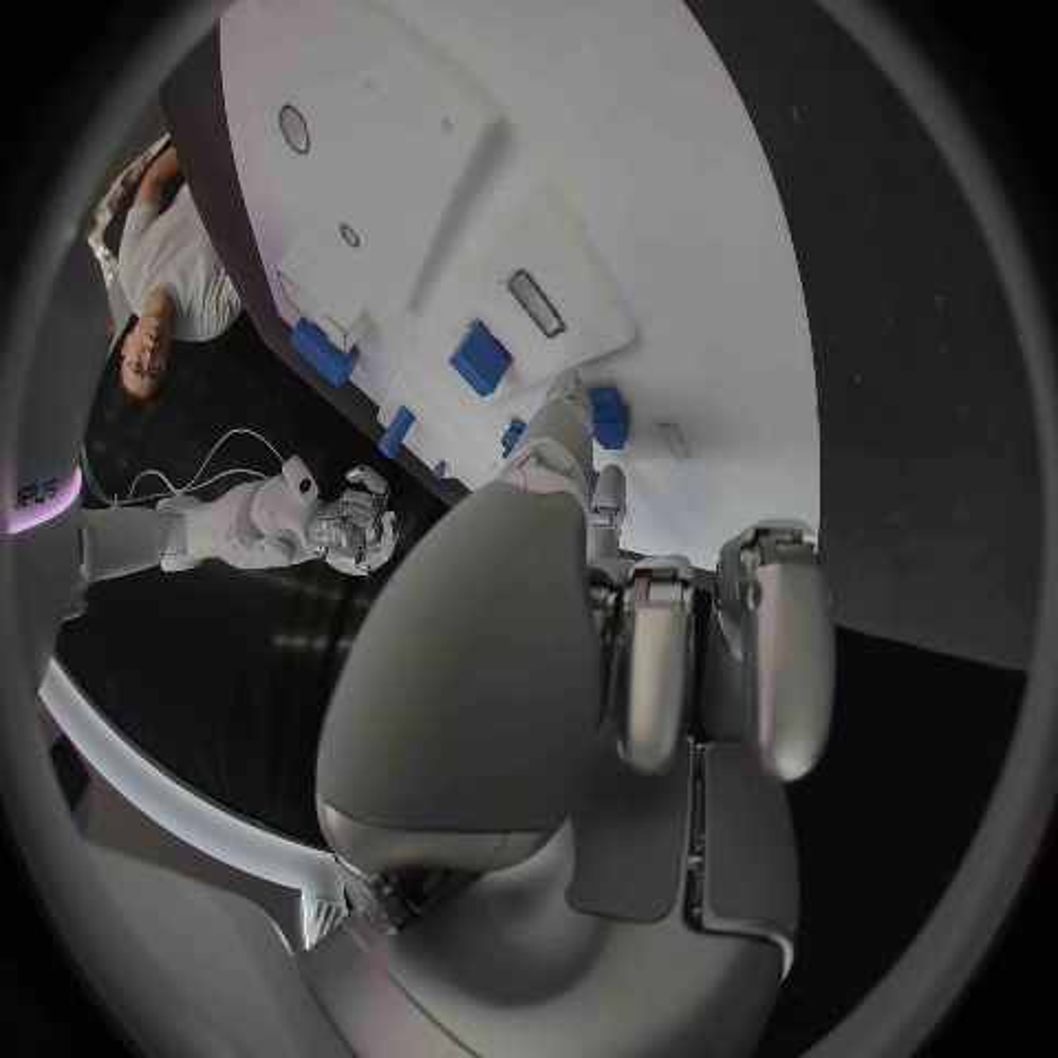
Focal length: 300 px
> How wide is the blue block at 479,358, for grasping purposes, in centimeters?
2.2 cm
